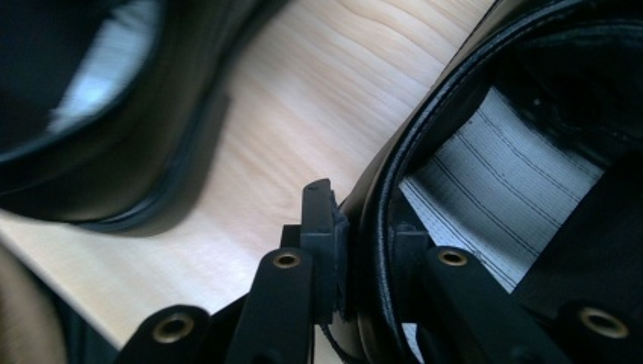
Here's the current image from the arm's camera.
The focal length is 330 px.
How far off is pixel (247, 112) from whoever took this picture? 189 millimeters
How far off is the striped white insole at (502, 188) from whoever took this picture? 176 millimeters
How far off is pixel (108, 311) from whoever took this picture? 181 millimeters
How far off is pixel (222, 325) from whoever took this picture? 61 millimeters
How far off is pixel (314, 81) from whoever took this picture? 189 millimeters
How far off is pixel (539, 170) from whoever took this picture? 176 millimeters
